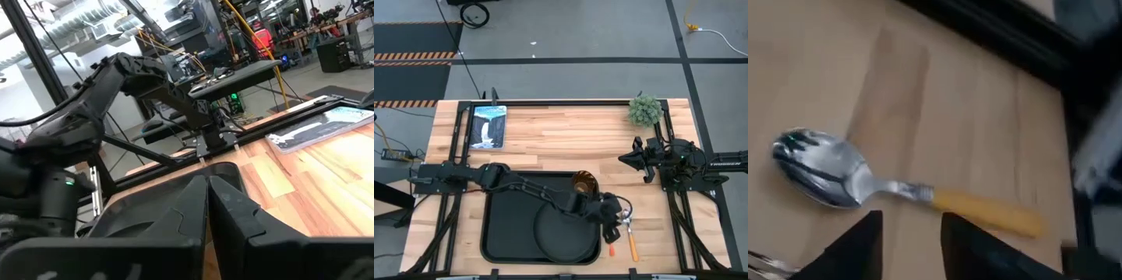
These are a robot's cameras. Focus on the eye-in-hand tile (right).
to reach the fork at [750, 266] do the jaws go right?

no

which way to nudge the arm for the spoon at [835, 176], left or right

left

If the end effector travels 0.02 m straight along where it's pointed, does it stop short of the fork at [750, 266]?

yes

